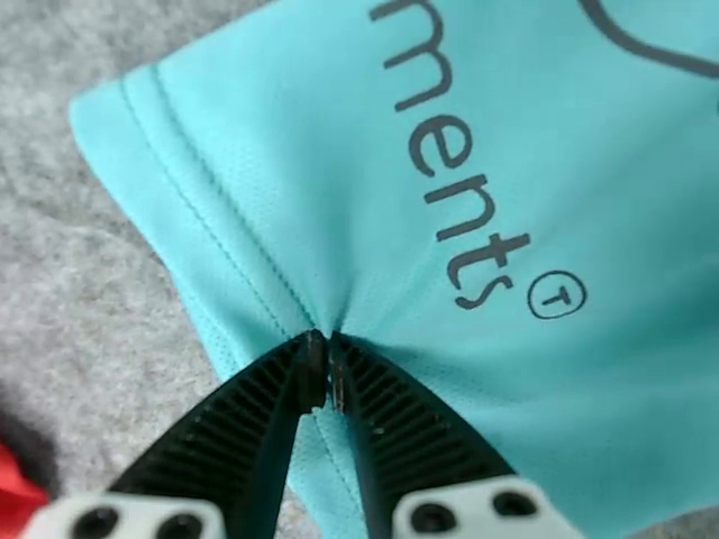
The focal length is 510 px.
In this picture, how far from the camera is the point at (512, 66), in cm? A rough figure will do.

Approximately 10 cm.

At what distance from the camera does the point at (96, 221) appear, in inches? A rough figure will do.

About 4 in from the camera.

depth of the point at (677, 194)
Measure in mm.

It's about 108 mm away.

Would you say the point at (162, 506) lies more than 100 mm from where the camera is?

no

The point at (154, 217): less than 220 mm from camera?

yes

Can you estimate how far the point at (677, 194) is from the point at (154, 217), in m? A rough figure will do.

I'd say 0.11 m.

